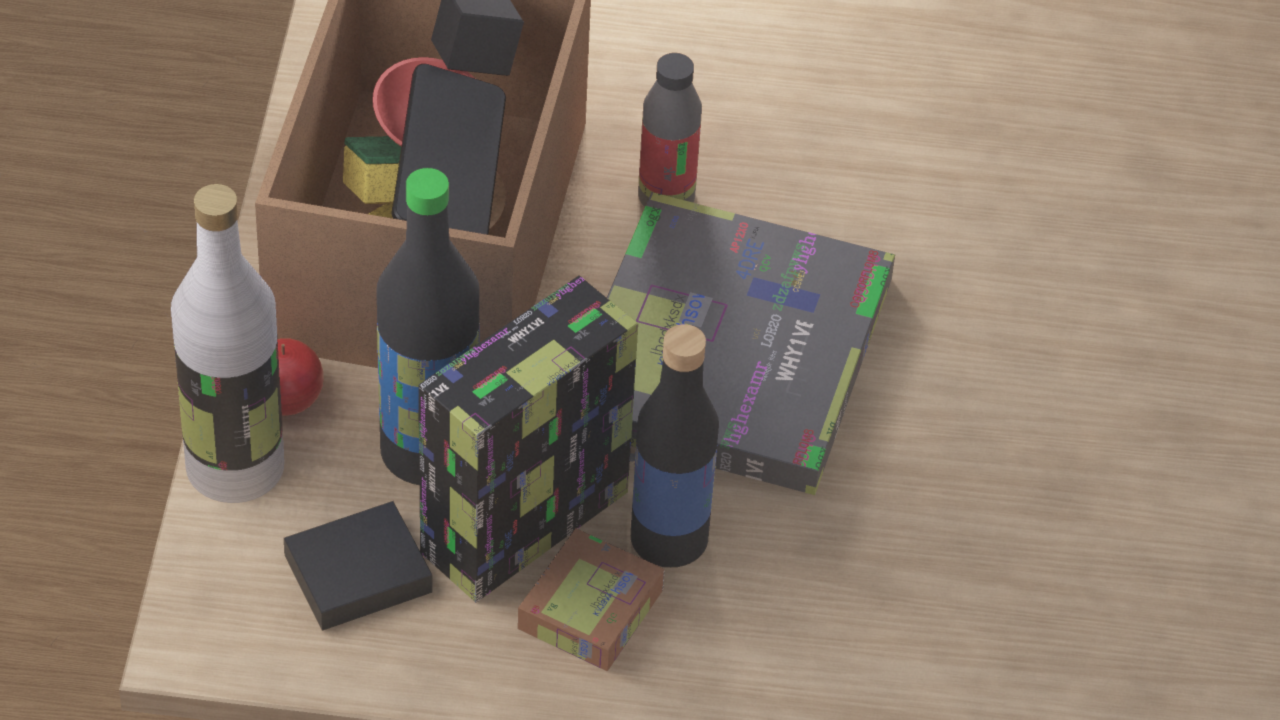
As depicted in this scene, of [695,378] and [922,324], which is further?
[922,324]

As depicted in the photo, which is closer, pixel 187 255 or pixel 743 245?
pixel 743 245

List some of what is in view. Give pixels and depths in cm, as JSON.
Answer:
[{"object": "bottle", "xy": [670, 132], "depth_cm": 284.7}]

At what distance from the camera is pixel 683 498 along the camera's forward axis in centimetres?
262.4

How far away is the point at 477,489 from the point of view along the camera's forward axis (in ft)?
8.38

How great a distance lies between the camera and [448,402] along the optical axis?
252.4 centimetres

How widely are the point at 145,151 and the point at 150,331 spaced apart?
0.26 metres

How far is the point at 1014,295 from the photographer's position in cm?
288.1

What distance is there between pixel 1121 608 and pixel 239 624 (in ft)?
2.18

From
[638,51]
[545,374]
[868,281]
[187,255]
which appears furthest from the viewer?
[187,255]

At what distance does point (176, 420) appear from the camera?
11.981ft

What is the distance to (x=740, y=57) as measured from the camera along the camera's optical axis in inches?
119.84

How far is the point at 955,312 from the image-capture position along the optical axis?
2866 mm

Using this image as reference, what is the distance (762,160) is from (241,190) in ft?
3.43

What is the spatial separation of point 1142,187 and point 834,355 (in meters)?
0.35

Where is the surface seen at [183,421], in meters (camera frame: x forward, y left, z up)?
(2.669, 0.344, -0.046)

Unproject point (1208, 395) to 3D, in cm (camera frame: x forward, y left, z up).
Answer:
(282.1, -45.3, -2.8)

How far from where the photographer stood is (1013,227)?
2929 millimetres
